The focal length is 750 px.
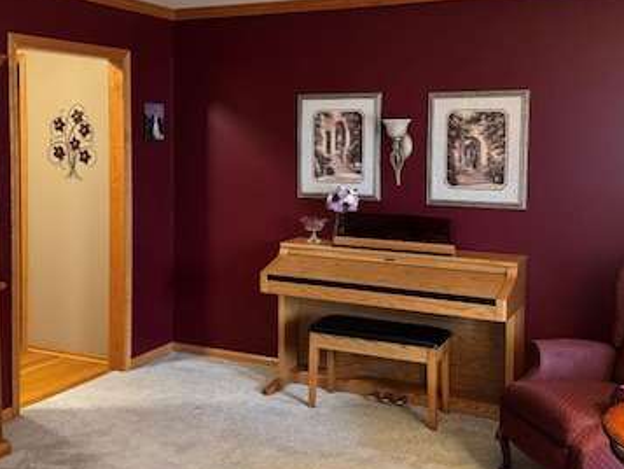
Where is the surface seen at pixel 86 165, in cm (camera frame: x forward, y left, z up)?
(499, 151, 46)

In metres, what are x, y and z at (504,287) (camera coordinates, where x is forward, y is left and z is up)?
(3.84, -0.97, -0.26)

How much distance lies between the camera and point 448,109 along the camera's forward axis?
429 centimetres

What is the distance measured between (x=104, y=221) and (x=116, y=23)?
50.9 inches

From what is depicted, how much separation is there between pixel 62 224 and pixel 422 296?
263 centimetres

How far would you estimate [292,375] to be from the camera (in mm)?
4716

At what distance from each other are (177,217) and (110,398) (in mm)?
1352

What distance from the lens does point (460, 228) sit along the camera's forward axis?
172 inches

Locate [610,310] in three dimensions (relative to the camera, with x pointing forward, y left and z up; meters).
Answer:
(4.06, -1.58, -0.40)

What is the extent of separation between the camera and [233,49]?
15.9 ft

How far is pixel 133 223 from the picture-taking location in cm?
480

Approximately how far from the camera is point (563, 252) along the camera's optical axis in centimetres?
412

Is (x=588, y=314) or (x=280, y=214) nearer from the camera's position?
(x=588, y=314)

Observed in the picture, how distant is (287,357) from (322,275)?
2.32ft

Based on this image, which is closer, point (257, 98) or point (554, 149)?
point (554, 149)

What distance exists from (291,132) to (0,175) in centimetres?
178

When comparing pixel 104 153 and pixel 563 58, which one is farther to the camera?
pixel 104 153

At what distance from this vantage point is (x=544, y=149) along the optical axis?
4.10 meters

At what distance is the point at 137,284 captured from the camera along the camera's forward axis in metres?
4.91

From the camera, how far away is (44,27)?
4.01 m

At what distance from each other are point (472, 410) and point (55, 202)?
3053 millimetres
